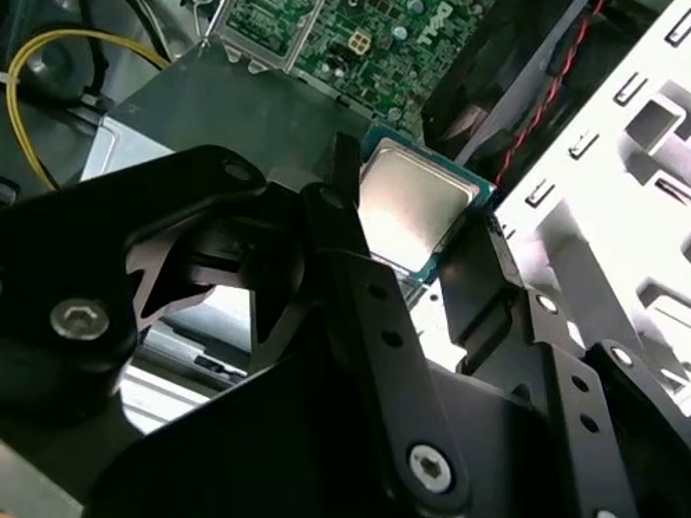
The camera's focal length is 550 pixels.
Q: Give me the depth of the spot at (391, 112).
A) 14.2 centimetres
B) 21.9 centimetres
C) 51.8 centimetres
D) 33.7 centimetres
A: D
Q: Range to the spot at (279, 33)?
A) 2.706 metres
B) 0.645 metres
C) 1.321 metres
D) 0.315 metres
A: D
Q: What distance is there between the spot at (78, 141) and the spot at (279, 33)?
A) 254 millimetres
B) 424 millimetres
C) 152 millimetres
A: C
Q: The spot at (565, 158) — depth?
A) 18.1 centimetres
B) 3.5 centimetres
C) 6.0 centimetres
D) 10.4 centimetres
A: A
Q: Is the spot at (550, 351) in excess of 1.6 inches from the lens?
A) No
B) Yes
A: B
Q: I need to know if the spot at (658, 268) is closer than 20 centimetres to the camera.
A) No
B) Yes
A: A
